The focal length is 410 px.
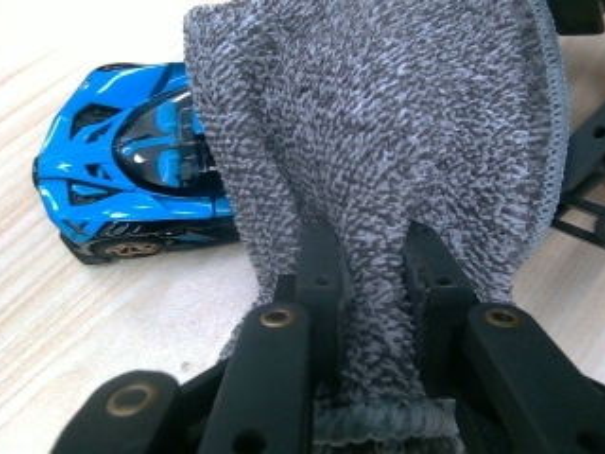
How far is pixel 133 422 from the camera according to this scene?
0.053 m

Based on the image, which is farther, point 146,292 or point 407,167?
point 146,292

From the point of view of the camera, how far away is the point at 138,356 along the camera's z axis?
0.144m

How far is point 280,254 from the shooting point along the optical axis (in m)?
0.101

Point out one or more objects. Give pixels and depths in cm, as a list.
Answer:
- cloth [380,154]: 10.1 cm
- blue toy car [129,159]: 14.1 cm

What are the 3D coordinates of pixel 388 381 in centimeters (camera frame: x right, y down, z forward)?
(1.8, 3.2, 8.3)

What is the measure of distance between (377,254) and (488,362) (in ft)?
0.123

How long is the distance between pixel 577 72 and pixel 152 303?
0.207 metres

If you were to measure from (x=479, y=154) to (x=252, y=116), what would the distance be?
0.061 metres

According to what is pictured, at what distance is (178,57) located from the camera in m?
0.181

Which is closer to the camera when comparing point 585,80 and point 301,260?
point 301,260

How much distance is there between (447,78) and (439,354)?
0.248ft

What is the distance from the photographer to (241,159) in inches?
4.30

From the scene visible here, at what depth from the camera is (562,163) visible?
96mm

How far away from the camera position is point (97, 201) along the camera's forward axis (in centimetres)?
13.8

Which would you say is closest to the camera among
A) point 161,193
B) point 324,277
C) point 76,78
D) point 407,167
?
point 324,277

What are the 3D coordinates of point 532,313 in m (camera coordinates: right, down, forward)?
(0.086, 0.032, 0.148)

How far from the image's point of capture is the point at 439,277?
76mm
